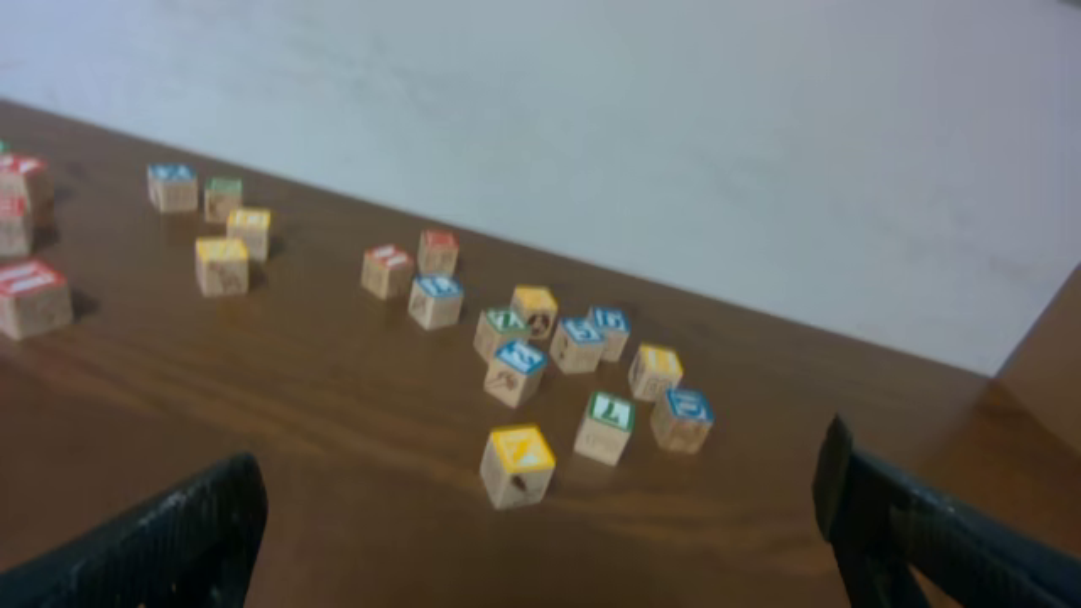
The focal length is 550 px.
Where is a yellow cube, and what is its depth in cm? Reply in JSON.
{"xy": [516, 460], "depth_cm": 29.7}
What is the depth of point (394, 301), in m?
0.46
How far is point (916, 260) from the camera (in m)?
0.59
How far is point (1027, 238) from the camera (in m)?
0.57
